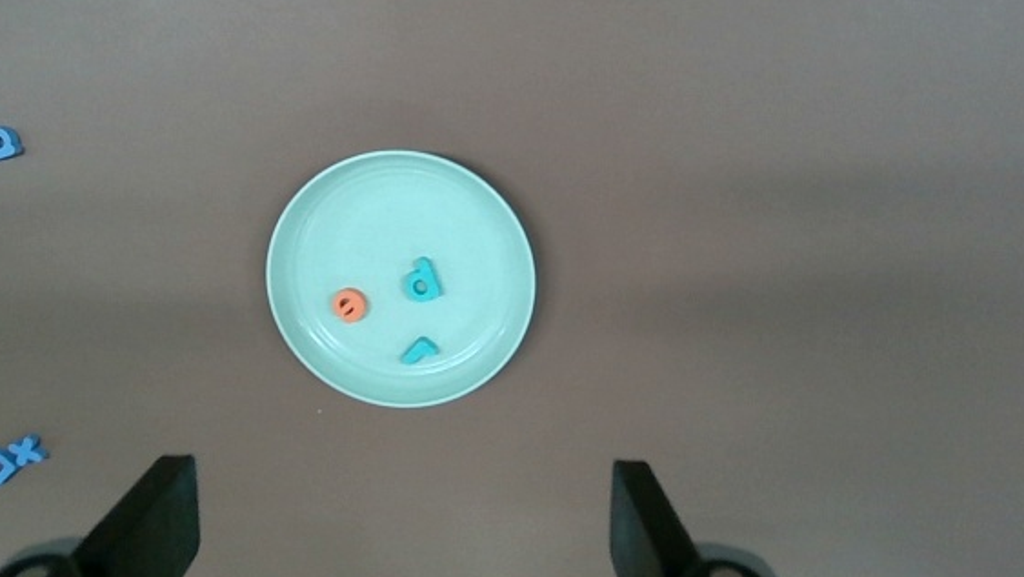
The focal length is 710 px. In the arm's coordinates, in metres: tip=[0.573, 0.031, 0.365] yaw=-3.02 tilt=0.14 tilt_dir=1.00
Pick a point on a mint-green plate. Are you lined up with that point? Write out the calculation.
Mint-green plate: pixel (377, 212)
Where the gripper would land: (481, 195)
Error right in the picture: about -0.079 m
Error up in the picture: about -0.017 m
Picture right, in the arm's axes = (cos(yaw), sin(yaw)) = (cos(-3.02), sin(-3.02)) = (-0.993, -0.121)
Picture up, in the arm's axes = (-sin(yaw), cos(yaw)) = (0.121, -0.993)
Move = error right * picture right + error up * picture up = -0.079 * (-0.993, -0.121) + (-0.017) * (0.121, -0.993) = (0.076, 0.026) m
Goal = tip + move = (0.573, 0.031) + (0.076, 0.026) = (0.649, 0.057) m
Distance to move = sqrt(0.076^2 + 0.026^2) = 0.080 m
Lined up (within 0.02 m)? 0.080 >= 0.02, so no
